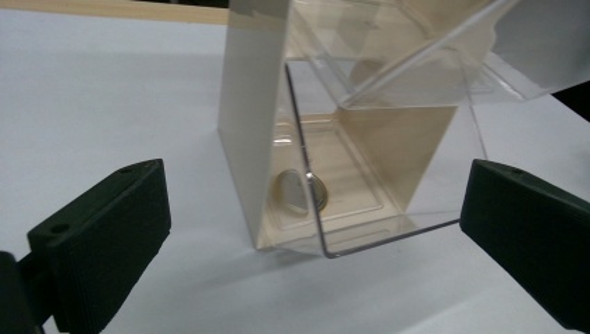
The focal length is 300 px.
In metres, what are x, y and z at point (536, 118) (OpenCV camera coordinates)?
(0.373, -0.075, 0.462)

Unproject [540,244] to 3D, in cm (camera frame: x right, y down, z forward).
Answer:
(5.8, 1.8, 7.1)

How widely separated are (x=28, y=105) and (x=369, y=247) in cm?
28.7

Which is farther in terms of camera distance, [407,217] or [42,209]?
[407,217]

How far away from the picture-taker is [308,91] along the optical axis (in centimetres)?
33.9

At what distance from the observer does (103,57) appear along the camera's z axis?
0.30m

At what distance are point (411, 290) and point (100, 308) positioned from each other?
210mm

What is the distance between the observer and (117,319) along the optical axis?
165 mm

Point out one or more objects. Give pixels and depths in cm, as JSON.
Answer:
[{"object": "box", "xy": [334, 139], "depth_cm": 30.3}]

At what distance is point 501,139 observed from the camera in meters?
0.39

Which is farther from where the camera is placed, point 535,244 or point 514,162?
point 514,162

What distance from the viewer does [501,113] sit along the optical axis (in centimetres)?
44.1

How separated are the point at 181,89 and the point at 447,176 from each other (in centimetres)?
27.7

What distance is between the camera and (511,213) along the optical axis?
0.08m

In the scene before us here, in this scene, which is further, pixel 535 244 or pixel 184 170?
pixel 184 170

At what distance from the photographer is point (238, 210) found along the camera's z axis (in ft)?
0.75

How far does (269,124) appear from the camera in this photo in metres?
0.16

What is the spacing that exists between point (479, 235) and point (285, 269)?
0.14m
